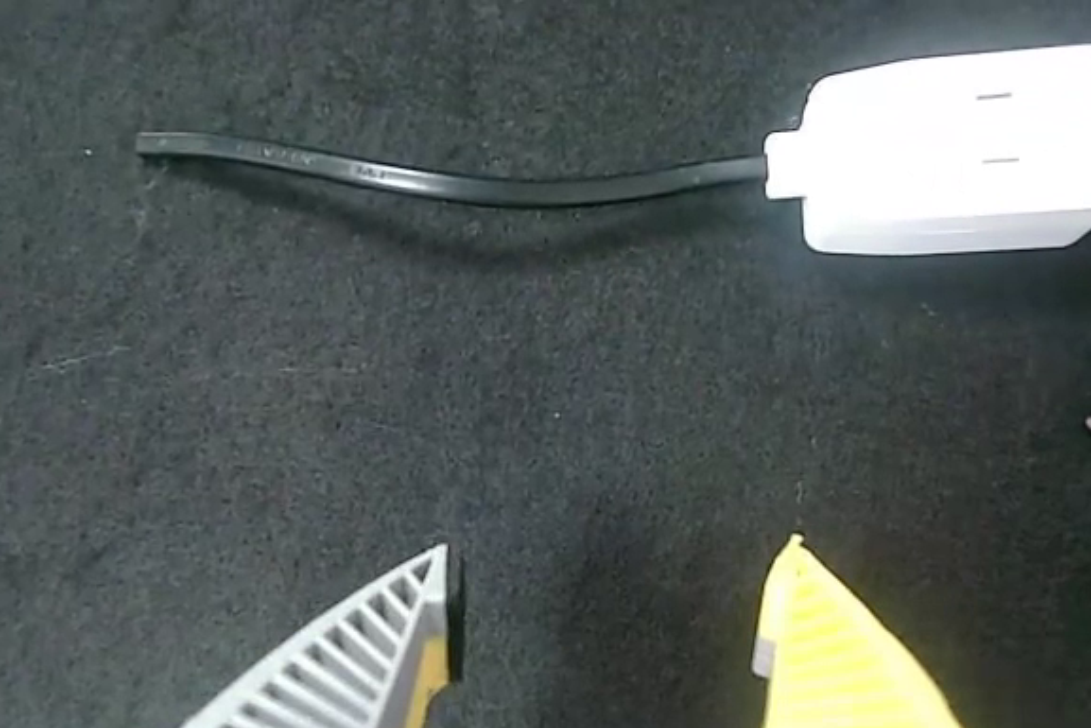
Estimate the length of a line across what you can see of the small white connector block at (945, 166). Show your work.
True size: about 3.4 cm
Edges: (938, 57), (951, 253)
Size in pixels = sqrt((951 - 938)^2 + (253 - 57)^2) = 196 px
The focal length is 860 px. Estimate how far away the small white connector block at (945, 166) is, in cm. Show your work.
Distance = focal length * true size / size in pixels = 860 * 3.4 / 196 = 14.9 cm
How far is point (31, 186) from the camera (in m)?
0.182
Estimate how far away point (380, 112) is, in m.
0.178
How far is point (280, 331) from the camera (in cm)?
17.2
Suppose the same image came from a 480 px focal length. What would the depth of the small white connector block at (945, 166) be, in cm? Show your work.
Distance = focal length * true size / size in pixels = 480 * 3.4 / 196 = 8.3 cm
